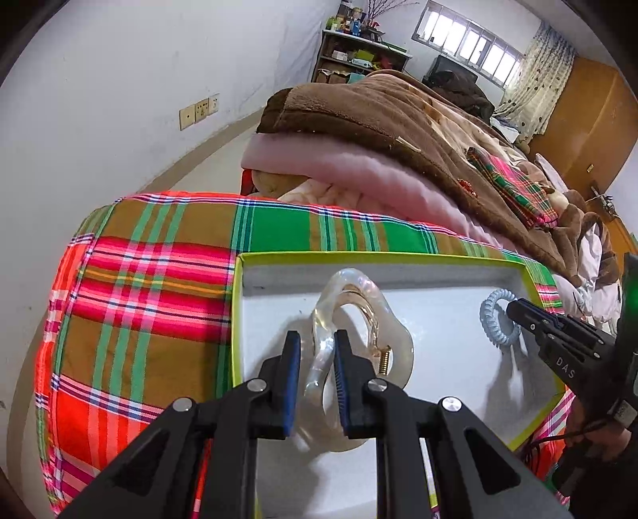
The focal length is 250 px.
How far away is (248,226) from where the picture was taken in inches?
6.89

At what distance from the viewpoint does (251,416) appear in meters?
0.063

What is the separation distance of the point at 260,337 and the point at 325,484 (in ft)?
0.312

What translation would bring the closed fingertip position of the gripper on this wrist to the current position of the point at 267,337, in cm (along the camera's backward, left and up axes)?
(-0.8, 2.8, -0.2)

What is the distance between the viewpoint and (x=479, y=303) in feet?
0.620

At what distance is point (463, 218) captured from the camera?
336 mm

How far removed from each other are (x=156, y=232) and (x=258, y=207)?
8.4 centimetres

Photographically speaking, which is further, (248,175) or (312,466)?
(248,175)

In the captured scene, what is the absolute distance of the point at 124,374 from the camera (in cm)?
10.1

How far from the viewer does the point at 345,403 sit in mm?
70

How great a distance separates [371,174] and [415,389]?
0.884ft

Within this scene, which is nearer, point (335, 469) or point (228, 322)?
point (335, 469)

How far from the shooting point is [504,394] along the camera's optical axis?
0.475 ft

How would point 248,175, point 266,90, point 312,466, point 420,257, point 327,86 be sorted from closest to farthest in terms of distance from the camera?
1. point 312,466
2. point 420,257
3. point 327,86
4. point 248,175
5. point 266,90

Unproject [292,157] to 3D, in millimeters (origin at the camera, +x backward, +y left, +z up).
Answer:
(-322, 32, 168)

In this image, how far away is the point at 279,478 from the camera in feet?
0.313

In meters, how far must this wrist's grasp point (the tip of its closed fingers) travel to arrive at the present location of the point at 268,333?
0.029

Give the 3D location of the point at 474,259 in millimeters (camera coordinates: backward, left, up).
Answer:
(-174, -133, 13)

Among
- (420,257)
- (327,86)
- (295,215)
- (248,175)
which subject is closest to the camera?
(420,257)

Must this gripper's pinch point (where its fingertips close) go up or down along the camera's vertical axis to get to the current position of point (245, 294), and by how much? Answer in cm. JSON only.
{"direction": "up", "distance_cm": 2.2}

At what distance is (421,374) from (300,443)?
90 mm

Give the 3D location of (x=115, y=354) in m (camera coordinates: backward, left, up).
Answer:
(-0.104, 0.119, -0.048)

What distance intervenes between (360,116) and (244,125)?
1.158 meters

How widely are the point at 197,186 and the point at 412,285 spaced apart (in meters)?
0.990

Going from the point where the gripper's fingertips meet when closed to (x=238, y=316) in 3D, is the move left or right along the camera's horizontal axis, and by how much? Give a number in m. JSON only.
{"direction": "left", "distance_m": 0.038}

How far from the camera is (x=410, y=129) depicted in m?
0.347

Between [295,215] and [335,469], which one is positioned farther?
[295,215]
